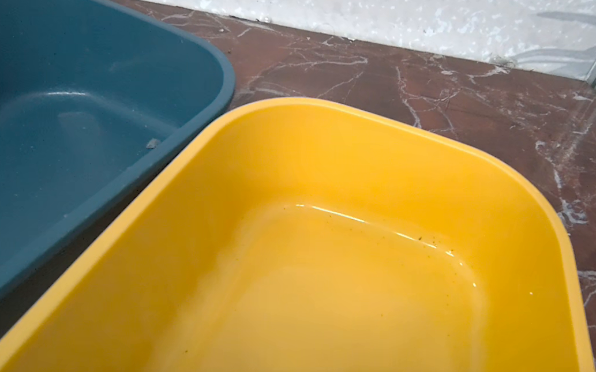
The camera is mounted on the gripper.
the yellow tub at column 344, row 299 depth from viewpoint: 195 mm
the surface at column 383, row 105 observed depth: 319 mm
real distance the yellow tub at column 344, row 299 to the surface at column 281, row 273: 34 mm
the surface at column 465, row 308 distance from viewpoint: 191 mm
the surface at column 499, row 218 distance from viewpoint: 181 mm
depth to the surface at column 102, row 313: 141 mm
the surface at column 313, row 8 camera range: 431 mm
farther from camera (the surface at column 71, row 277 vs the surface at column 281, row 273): the surface at column 281, row 273
